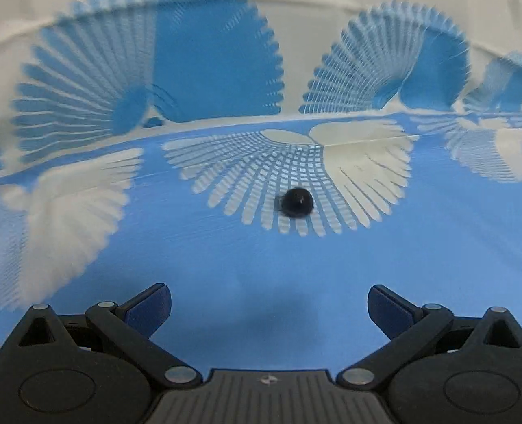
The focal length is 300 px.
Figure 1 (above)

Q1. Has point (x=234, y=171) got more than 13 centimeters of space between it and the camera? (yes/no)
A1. yes

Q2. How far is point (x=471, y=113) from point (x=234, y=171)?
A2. approximately 40.4 centimeters

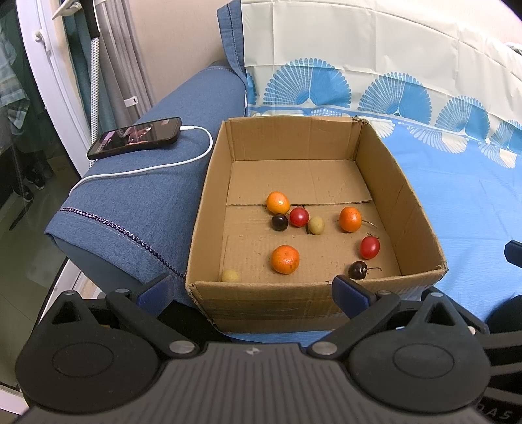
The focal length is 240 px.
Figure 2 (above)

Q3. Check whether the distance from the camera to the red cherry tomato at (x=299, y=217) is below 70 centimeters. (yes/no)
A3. yes

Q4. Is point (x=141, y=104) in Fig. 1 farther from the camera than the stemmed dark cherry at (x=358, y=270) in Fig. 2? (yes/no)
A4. no

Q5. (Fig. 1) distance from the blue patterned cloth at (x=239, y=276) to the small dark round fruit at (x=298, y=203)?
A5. approximately 7.5 centimeters

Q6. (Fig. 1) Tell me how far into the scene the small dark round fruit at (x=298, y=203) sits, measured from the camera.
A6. approximately 24.4 centimeters

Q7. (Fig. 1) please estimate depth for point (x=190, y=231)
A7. approximately 23.6 centimeters

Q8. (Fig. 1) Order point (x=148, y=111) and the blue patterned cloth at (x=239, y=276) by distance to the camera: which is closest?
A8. the blue patterned cloth at (x=239, y=276)

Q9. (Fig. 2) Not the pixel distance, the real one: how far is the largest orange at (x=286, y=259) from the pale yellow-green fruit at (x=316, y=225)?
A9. approximately 8.6 centimeters

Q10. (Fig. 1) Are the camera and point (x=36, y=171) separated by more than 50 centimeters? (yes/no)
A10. no

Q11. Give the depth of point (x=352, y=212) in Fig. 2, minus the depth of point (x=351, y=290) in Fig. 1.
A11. 12.8 centimeters

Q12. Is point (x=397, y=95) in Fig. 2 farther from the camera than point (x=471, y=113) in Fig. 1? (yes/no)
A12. yes

